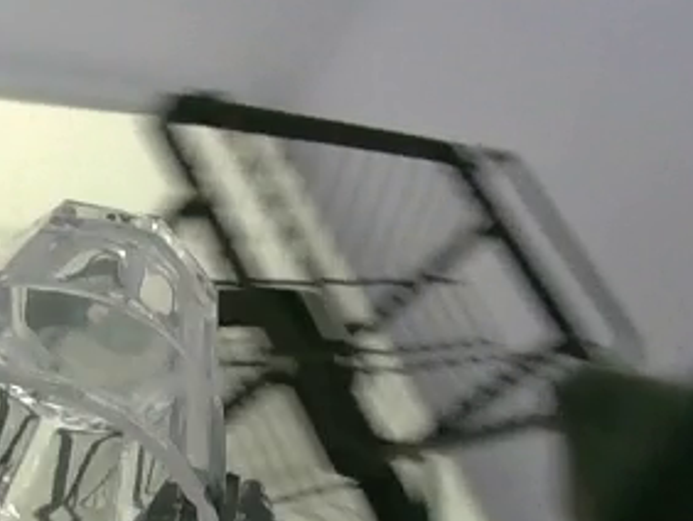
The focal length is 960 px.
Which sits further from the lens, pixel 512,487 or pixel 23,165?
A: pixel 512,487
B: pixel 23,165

A

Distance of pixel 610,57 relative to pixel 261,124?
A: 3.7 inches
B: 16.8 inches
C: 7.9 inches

B

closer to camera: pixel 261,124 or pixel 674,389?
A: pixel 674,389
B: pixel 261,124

A

